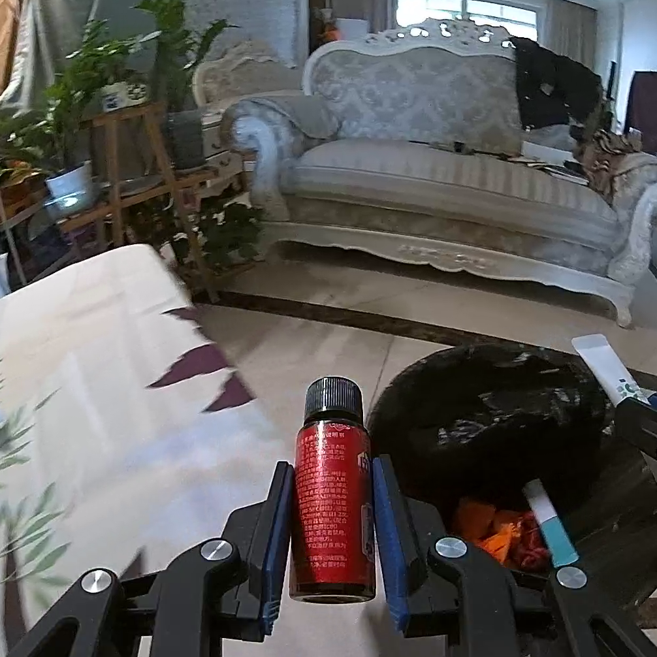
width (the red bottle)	2.1 centimetres
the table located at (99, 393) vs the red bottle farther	The table
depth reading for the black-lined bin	33.9 centimetres
